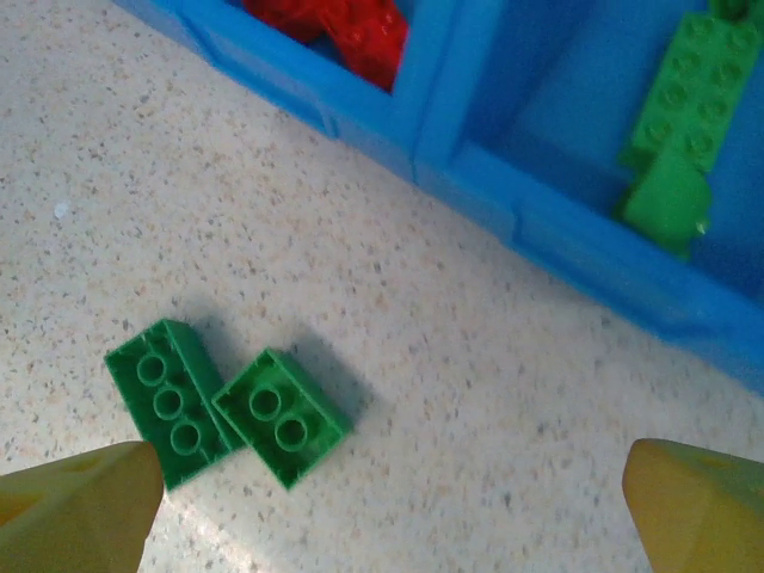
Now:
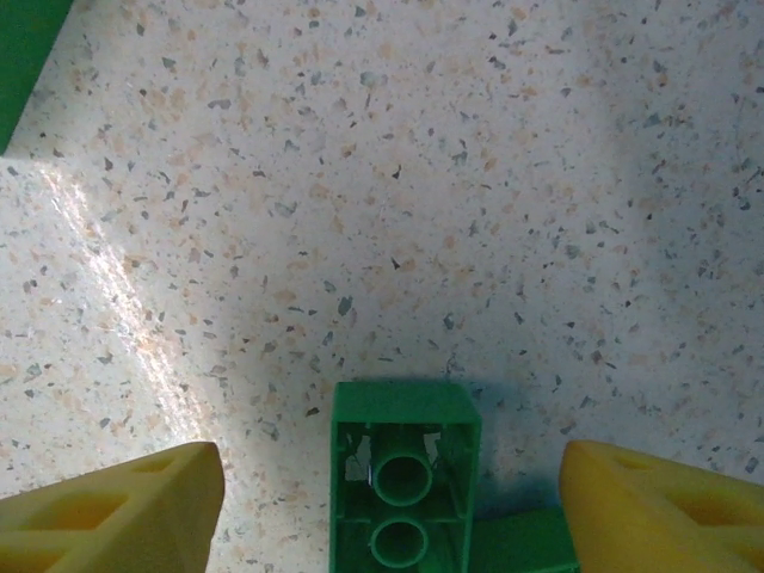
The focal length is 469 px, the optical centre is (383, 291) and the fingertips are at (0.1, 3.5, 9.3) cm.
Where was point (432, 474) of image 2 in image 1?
[166, 363]
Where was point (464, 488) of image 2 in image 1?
[186, 368]
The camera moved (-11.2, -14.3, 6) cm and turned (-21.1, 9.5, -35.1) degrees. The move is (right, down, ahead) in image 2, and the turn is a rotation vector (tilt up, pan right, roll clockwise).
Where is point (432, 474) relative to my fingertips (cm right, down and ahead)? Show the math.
Match in image 1: (166, 363)
Lens distortion: small
Corrected for the turn = (166, 363) rotated by (21.1, -9.5, 35.1) degrees = (102, 6)
Disparity in y = 6 − 474 = -468 px
Pixels from centre = 6 − 291 = -285 px
Depth = (focal length × move down − pixels from centre × move ahead) / disparity = (469 × (-14.3) − (-285) × 6) / (-468) = (-6706.7 − (-1710)) / (-468) = -4996.7 / (-468) = 10.7 cm
Right of the camera = (x − centre x) × depth / focal length = (432 − 383) × 10.7 / 469 = 1.1 cm
Down from the camera = (y − centre y) × depth / focal length = (474 − 291) × 10.7 / 469 = 4.2 cm
From the fingertips = (right, down, depth) − fingertips = (1.1, 4.2, 10.7) − (0.1, 3.5, 9.3) = (1.0, 0.7, 1.4) cm
Between the fingers? maybe
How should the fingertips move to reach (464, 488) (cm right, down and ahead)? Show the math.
Match in image 1: (186, 368)
Lens distortion: small
Corrected for the turn = (186, 368) rotated by (21.1, -9.5, 35.1) degrees = (122, 28)
Disparity in y = 28 − 488 = -460 px
Pixels from centre = 28 − 291 = -263 px
Depth = (focal length × move down − pixels from centre × move ahead) / disparity = (469 × (-14.3) − (-263) × 6) / (-460) = (-6706.7 − (-1578)) / (-460) = -5128.7 / (-460) = 11.1 cm
Right of the camera = (x − centre x) × depth / focal length = (464 − 383) × 11.1 / 469 = 1.9 cm
Down from the camera = (y − centre y) × depth / focal length = (488 − 291) × 11.1 / 469 = 4.7 cm
From the fingertips = (right, down, depth) − fingertips = (1.9, 4.7, 11.1) − (0.1, 3.5, 9.3) = (1.8, 1.2, 1.8) cm
Between the fingers? no
